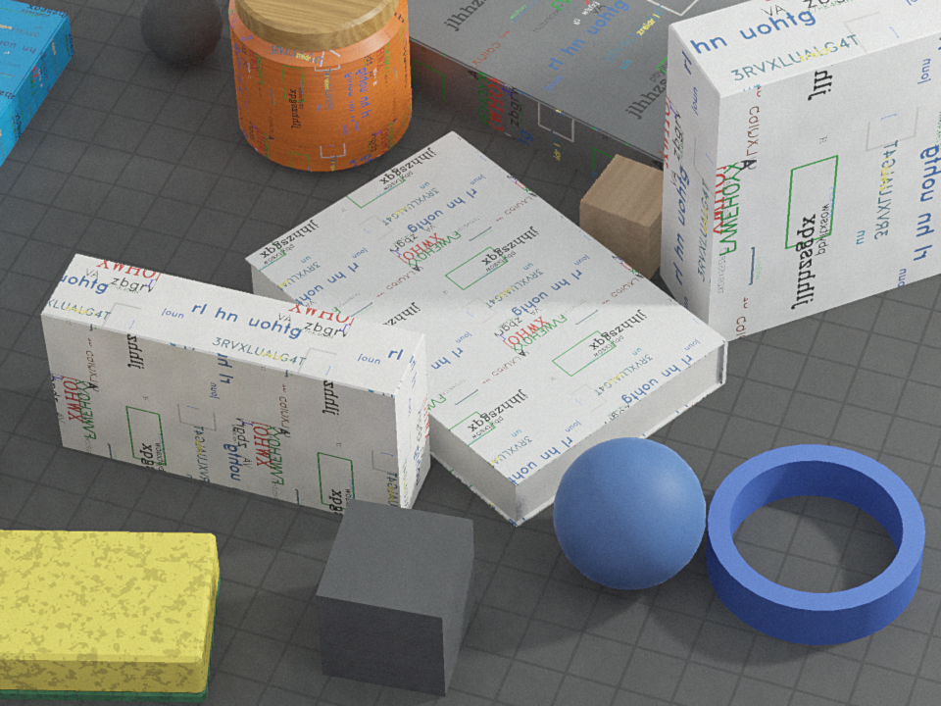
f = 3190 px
In terms of distance to the camera, between the surface at (459, 36) and the ball at (629, 513) the larger belongs to the surface at (459, 36).
In camera coordinates, the book at (500, 319) has a depth of 1.48 m.
The ball at (629, 513) and the book at (500, 319) are 0.16 m apart.
The surface at (485, 63) lies at roughly 1.60 m from the camera.
